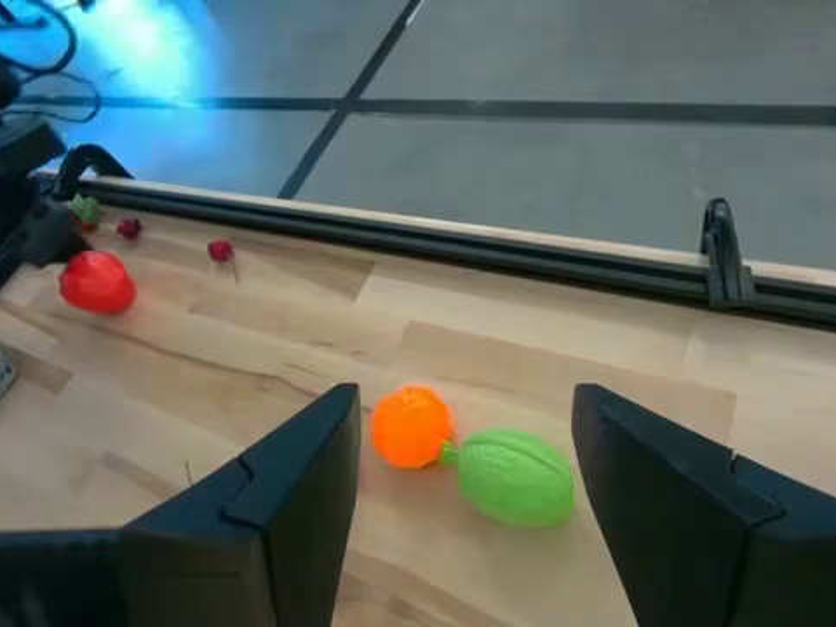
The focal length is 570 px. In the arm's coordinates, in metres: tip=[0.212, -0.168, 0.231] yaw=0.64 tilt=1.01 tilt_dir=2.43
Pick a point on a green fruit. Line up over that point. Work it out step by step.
Green fruit: pixel (512, 471)
Spot straight below the gripper: (601, 599)
Error right in the image ≈ -0.034 m
Error up in the image ≈ 0.059 m
Image right, in the arm's axes = (cos(yaw), sin(yaw)) = (cos(0.64), sin(0.64)) = (0.802, 0.597)
Image up, in the arm's axes = (-sin(yaw), cos(yaw)) = (-0.597, 0.802)
Move = error right × image right + error up × image up = -0.034 × (0.802, 0.597) + 0.059 × (-0.597, 0.802) = (-0.062, 0.027) m
New position = tip + move = (0.212, -0.168) + (-0.062, 0.027) = (0.150, -0.141) m
Length of the move = √((-0.062)² + 0.027²) = 0.068 m
Lined up to begin with (within 0.02 m)? 0.068 ≥ 0.02, so no
